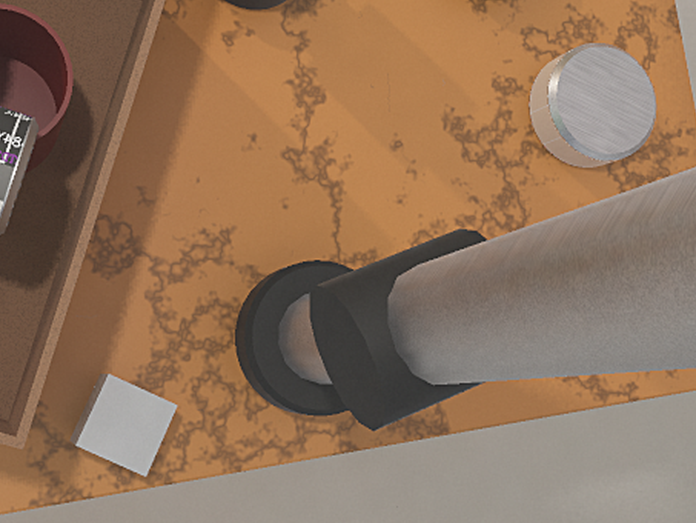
Operator: Need the closer of the surface at [638, 353] and the can seen at [592, 105] to the camera.
Robot: surface at [638, 353]
Operator: So how far away from us is the surface at [65, 14] in this picture in inches?
Robot: 27.0
Operator: What is the Euclidean distance between the surface at [638, 353] and the can seen at [592, 105] in inches?
Robot: 18.3
